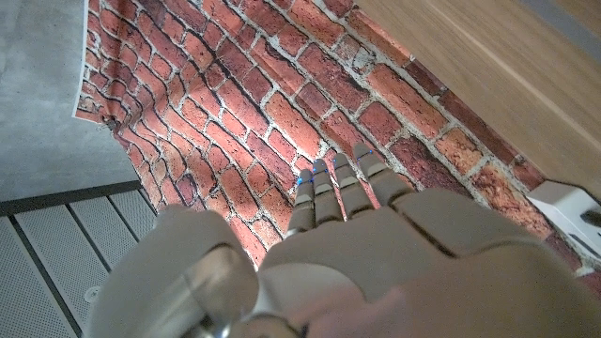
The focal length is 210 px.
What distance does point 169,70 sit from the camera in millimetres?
770

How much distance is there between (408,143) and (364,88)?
0.15 metres

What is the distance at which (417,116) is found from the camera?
1.475 feet

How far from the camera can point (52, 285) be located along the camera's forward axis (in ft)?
3.21

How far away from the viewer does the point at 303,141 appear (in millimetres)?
509

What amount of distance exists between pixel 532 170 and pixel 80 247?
71.86 inches

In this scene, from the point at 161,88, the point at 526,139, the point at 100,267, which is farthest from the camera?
the point at 100,267

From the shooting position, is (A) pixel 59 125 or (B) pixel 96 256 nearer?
(A) pixel 59 125

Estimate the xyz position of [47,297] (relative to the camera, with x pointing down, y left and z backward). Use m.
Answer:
(0.510, 1.123, -0.946)

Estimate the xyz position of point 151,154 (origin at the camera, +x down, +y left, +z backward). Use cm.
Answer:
(-7.3, 56.8, -82.3)

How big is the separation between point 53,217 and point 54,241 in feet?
0.48

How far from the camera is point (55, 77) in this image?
2.651ft

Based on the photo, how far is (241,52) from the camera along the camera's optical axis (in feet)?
1.95

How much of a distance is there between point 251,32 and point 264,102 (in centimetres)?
20.9

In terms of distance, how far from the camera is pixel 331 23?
51.5 cm

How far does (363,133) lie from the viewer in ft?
1.55

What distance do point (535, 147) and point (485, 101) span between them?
10.8 cm

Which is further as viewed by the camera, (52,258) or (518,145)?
(52,258)

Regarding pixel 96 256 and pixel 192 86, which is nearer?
pixel 192 86

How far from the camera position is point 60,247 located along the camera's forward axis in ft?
3.56

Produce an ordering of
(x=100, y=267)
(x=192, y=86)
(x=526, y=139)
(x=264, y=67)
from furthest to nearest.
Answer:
(x=100, y=267) → (x=192, y=86) → (x=264, y=67) → (x=526, y=139)

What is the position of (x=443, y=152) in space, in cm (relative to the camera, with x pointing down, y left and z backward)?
(-4.2, -31.0, -43.8)

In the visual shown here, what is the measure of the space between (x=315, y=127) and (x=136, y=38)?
0.81 metres
